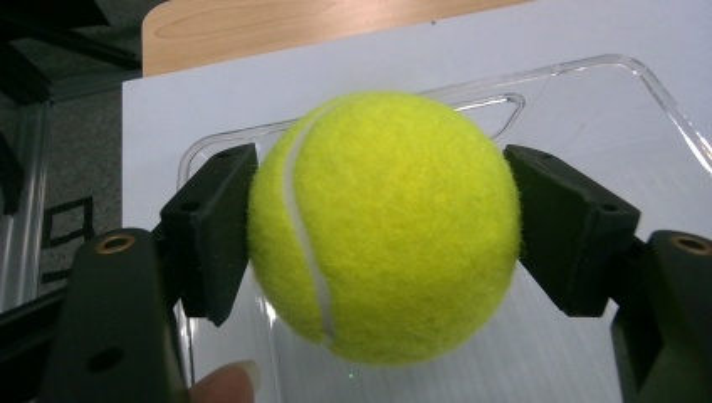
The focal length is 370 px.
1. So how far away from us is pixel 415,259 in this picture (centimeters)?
7.8 centimeters
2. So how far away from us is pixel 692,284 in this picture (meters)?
0.062 meters
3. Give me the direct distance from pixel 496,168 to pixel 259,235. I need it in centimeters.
6.1 centimeters
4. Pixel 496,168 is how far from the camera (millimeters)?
90 millimeters
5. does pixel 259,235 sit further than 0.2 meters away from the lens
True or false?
false
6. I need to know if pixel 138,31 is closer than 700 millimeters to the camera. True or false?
false
